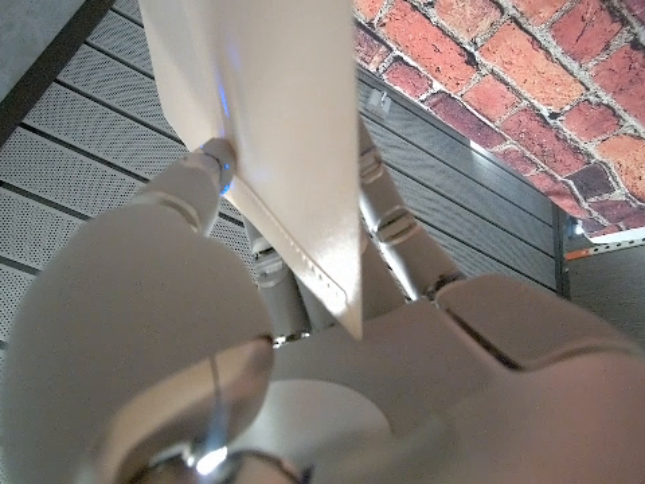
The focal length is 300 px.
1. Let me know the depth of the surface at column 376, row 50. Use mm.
573
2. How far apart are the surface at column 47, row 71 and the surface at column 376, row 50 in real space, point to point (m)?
1.197
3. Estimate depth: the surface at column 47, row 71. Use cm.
101.1
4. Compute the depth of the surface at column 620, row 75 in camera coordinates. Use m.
0.506
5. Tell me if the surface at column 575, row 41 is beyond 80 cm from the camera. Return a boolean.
false
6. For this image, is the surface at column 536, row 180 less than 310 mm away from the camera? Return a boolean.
false
